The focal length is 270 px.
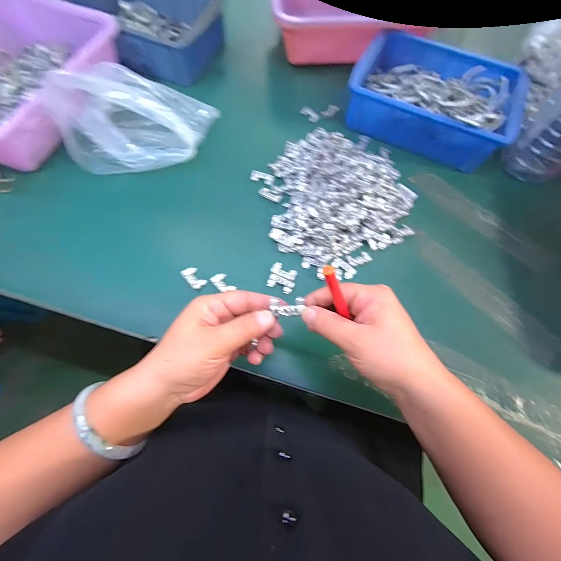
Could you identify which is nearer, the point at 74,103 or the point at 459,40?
the point at 74,103

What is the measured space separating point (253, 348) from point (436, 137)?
42.0cm

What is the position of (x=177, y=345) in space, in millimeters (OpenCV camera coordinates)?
(-79, 50, 210)

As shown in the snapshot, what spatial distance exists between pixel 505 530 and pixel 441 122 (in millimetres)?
465

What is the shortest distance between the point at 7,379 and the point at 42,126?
1.028 metres

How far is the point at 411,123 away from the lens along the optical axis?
420mm

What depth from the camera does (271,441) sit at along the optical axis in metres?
0.210

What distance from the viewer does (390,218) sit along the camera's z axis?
15.35 inches

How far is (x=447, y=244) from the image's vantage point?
392mm

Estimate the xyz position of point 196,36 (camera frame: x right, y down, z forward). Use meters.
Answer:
(-0.137, -0.398, 0.446)

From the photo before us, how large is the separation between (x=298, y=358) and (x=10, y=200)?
1.555 feet

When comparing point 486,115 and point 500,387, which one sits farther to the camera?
point 486,115

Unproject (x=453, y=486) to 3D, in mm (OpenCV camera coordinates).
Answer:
(146, 173, 229)

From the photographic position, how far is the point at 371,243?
1.239 feet

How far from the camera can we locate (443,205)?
40.8 cm

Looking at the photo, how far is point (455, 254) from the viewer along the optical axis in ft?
1.266

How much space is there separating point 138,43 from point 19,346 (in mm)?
1058

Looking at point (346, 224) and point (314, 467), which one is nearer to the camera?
point (314, 467)

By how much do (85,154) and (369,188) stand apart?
40.4cm

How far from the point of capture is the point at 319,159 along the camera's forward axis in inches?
16.37

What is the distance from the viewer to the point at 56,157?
0.420 metres

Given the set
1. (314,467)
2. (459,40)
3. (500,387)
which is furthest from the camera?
(459,40)

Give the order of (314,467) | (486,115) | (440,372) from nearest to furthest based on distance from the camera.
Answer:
(314,467) → (440,372) → (486,115)
